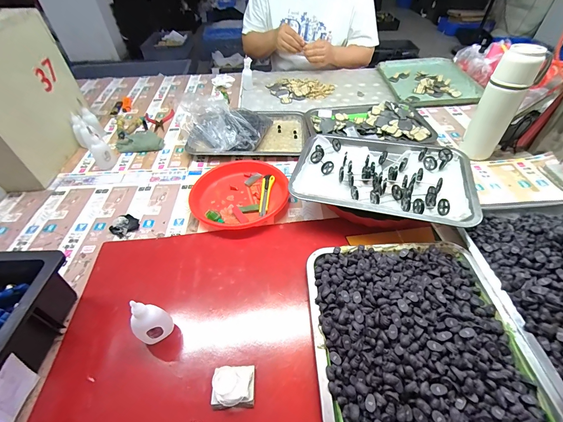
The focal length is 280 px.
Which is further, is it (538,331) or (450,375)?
(538,331)

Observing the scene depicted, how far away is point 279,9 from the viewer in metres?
1.04

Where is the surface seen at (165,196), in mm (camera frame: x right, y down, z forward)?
(-255, -31, 604)

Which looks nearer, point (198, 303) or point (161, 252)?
point (198, 303)

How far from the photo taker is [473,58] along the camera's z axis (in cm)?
88.4

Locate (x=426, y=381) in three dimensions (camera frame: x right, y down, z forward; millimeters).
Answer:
(161, 189, 305)

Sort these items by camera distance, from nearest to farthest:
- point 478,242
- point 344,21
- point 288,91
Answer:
point 478,242, point 288,91, point 344,21

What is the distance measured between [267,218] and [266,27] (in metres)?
0.92

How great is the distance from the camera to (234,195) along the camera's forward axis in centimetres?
58.2

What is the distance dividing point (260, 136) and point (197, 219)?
278mm

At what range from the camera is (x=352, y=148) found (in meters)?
0.57

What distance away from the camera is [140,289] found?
17.43 inches

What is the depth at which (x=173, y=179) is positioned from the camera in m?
0.65

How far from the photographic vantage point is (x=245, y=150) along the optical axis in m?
0.68

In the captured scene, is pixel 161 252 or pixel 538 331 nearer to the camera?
pixel 538 331

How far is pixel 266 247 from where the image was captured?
19.11 inches

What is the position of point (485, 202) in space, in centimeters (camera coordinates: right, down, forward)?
(39.5, -1.6, 53.7)

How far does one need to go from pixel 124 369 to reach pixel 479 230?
588 mm

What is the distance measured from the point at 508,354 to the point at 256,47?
1.21 meters

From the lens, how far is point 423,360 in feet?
1.04

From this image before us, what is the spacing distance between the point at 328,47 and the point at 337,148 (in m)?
0.58

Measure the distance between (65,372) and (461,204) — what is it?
632mm

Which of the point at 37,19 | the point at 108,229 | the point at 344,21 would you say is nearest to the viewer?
the point at 108,229
